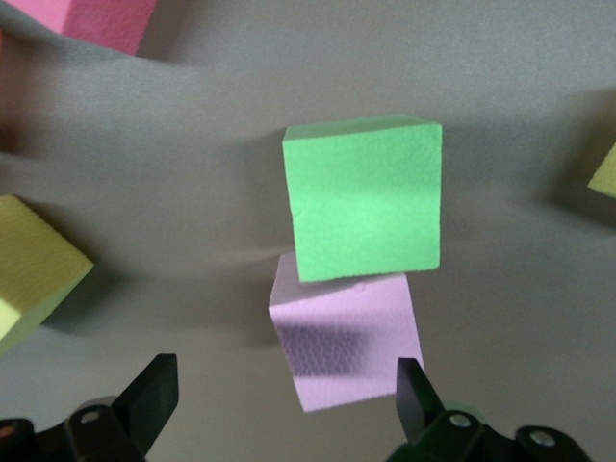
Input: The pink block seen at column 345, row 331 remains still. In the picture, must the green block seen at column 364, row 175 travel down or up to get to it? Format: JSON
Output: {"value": "down"}
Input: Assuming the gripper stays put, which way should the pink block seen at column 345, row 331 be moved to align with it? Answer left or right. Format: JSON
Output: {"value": "left"}
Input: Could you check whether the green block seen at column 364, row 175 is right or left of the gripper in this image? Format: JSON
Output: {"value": "right"}
